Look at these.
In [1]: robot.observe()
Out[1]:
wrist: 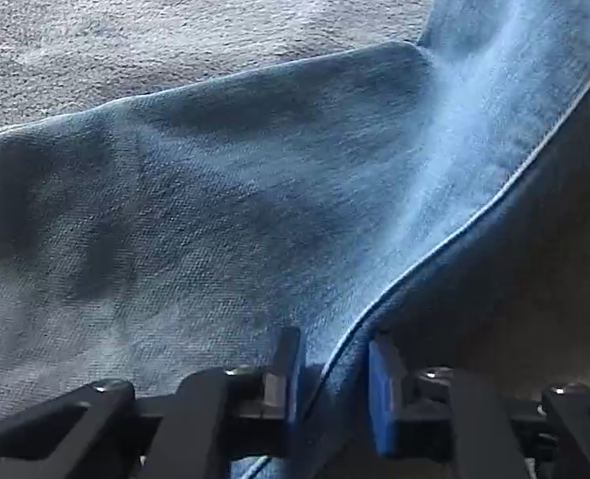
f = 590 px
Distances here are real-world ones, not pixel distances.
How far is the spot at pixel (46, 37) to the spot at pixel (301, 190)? 13.3 cm
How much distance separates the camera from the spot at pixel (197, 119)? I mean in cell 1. 20.6 cm
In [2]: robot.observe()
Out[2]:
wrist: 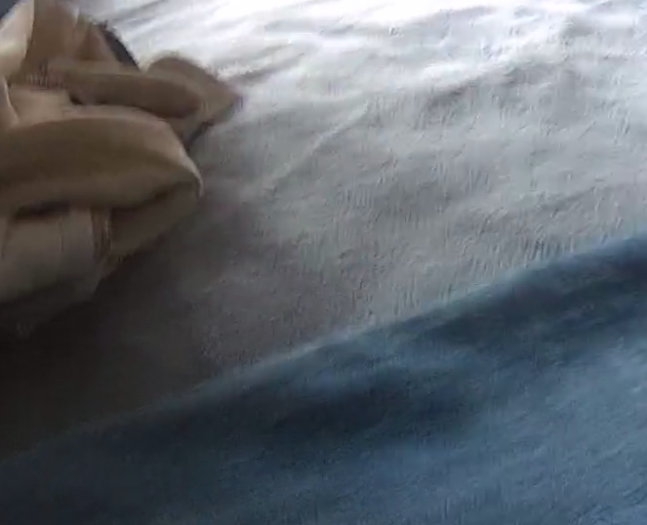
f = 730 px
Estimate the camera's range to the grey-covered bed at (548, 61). 44.2 cm
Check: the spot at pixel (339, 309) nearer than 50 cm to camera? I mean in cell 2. yes
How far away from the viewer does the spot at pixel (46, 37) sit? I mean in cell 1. 23.1 cm
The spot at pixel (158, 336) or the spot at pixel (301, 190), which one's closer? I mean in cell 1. the spot at pixel (158, 336)
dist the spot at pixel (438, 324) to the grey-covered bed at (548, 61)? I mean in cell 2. 27.5 cm
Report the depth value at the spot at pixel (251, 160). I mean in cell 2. 40.2 cm
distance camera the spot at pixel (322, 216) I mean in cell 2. 33.8 cm
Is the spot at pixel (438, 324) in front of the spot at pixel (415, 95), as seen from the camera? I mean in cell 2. yes
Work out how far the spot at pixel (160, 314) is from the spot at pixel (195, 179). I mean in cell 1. 4.8 cm
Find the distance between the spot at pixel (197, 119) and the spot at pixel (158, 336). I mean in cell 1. 8.0 cm
